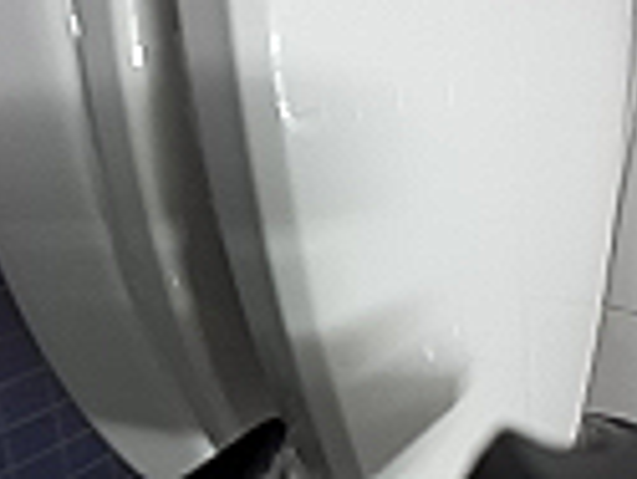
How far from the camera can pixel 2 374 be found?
50.4 cm

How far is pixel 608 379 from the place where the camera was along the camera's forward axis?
400 mm

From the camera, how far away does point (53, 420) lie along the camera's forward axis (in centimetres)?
55.2

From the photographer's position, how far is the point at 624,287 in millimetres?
383

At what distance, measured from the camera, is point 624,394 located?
1.290ft

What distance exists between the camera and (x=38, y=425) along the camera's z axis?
21.24 inches

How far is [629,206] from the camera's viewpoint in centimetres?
37.4

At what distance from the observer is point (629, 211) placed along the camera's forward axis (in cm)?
37.4

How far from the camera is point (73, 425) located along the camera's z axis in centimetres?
57.0
